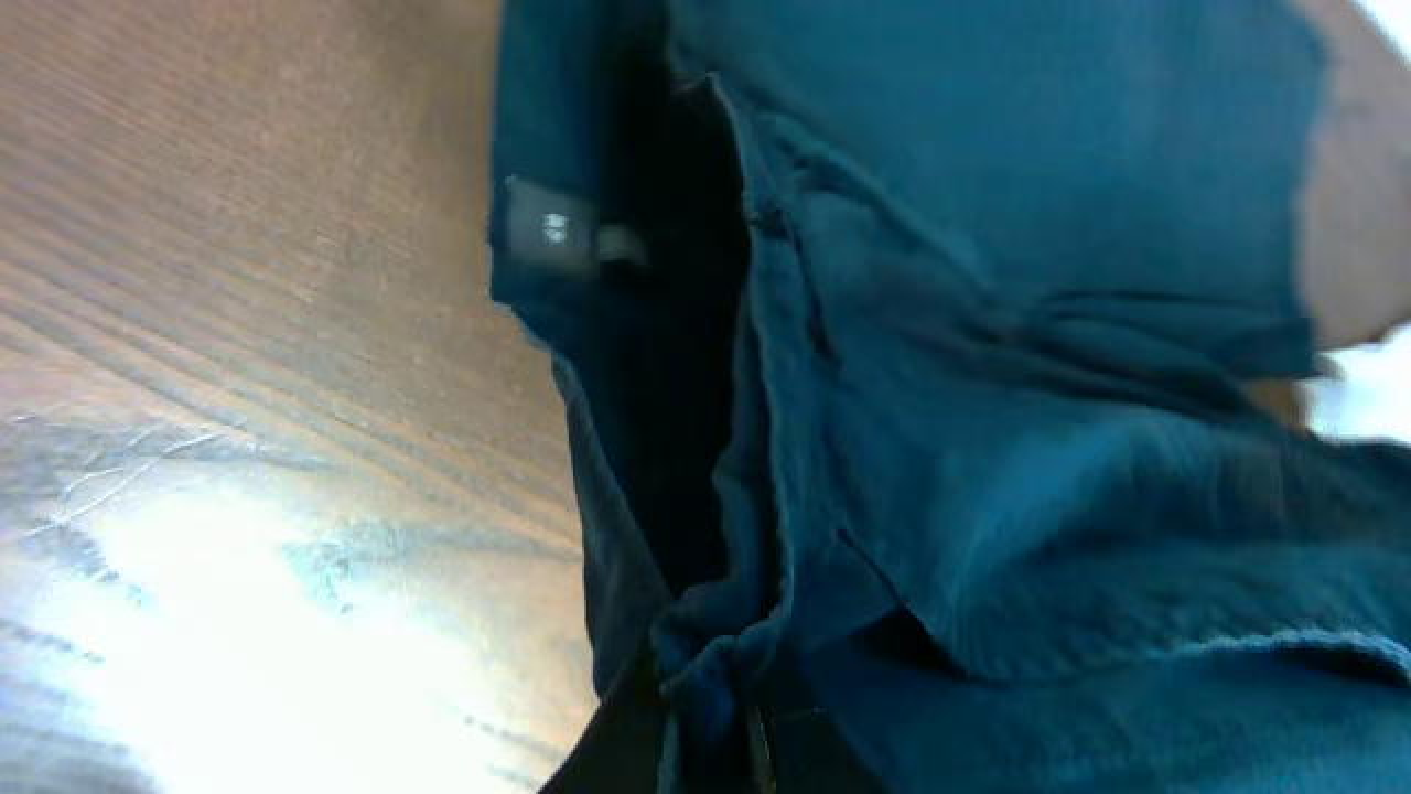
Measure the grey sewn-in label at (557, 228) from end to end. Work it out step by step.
Real size ≈ 3.4 cm
Opposite edges: (507, 215), (595, 239)
Apparent size = √((595 − 507)² + (239 − 215)²) = 91 px
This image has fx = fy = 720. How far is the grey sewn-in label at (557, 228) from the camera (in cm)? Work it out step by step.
Depth = focal length × real size / apparent size = 720 × 3.4 / 91 = 26.9 cm
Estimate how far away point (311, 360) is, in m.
0.245
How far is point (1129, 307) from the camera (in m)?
0.383
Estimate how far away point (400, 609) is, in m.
0.256
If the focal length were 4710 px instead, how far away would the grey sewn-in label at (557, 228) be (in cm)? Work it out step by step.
Depth = focal length × real size / apparent size = 4710 × 3.4 / 91 = 176.0 cm
